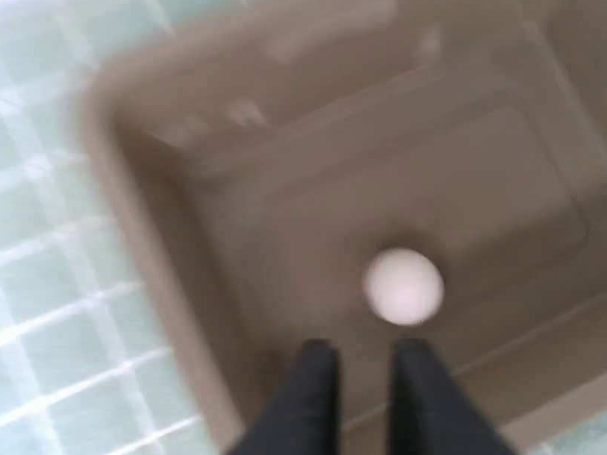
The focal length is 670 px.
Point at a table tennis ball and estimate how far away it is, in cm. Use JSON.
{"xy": [401, 277], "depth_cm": 34.9}
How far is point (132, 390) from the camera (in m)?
0.344
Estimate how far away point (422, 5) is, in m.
0.327
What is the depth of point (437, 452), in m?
0.080
